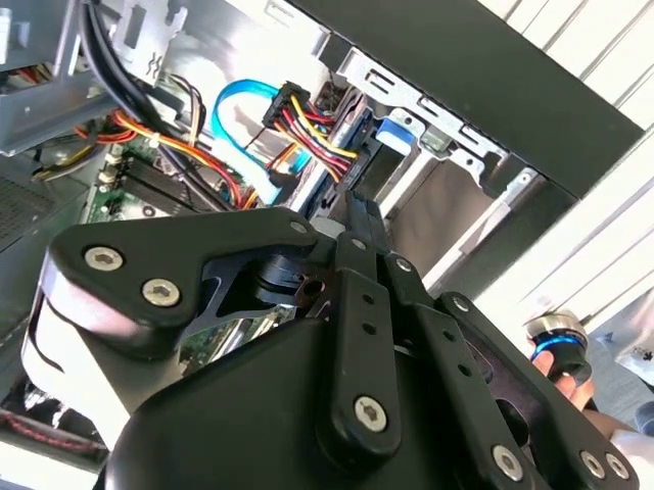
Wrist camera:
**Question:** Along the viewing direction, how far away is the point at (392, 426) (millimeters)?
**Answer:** Estimated at 64mm.

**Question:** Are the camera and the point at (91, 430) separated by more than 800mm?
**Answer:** no

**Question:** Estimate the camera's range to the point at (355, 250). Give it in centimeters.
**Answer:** Close to 12.1cm.

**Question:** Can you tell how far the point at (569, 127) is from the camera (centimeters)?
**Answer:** About 16.4cm from the camera.

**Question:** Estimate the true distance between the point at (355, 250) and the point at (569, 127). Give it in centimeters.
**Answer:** About 11.2cm apart.

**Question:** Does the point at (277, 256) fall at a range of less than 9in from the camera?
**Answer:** yes

